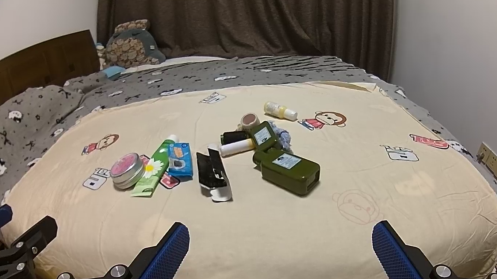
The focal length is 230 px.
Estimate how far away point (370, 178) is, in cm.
33.4
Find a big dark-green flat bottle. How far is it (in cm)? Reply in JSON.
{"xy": [291, 172], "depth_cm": 30.4}
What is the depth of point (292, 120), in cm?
51.4
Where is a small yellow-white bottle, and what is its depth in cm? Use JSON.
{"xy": [280, 109], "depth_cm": 51.3}
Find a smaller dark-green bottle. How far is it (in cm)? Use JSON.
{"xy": [263, 135], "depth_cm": 39.1}
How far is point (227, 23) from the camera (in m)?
1.414
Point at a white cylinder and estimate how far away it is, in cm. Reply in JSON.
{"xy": [236, 146], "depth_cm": 40.1}
